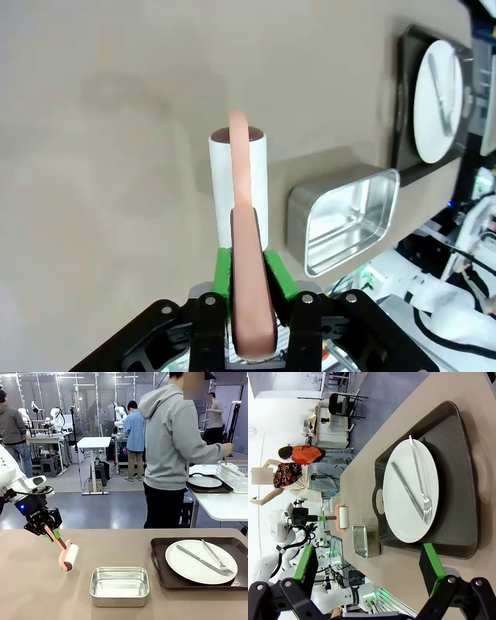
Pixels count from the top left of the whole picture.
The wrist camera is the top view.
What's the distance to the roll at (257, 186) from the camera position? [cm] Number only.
19.7
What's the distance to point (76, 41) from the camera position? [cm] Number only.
18.5
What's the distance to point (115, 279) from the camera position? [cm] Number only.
28.3
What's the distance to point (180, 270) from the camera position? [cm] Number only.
32.1
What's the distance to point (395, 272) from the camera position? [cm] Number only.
75.3
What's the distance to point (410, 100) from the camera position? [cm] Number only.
41.5
